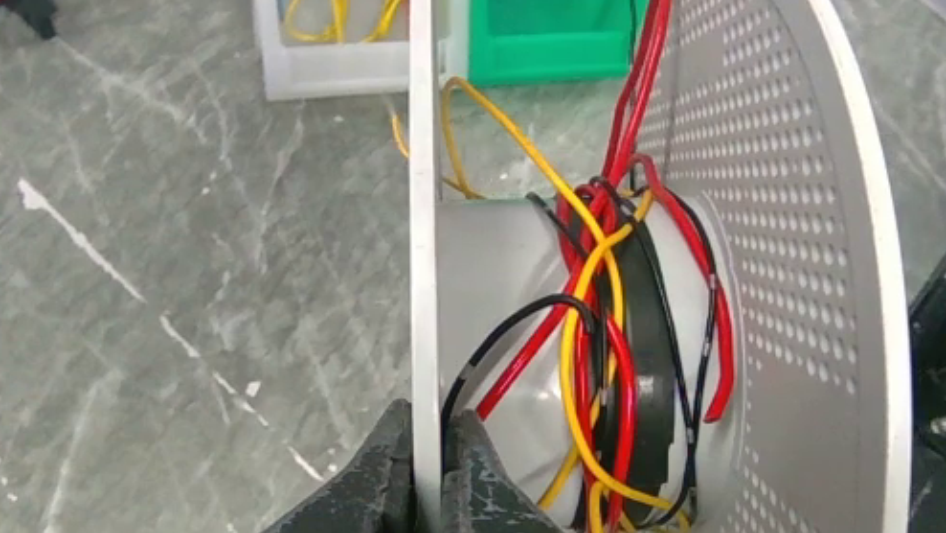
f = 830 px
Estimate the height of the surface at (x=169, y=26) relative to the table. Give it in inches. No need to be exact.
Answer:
0
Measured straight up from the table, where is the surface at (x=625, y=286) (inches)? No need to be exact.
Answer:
12
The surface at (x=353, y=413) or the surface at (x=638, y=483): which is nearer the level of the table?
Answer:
surface at (x=353, y=413)
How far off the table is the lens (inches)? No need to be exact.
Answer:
17
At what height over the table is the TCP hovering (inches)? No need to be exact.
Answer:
12
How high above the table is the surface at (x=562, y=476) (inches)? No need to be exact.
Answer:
11
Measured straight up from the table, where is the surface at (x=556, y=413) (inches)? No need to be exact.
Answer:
11
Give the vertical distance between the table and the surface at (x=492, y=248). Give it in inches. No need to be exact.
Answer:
12
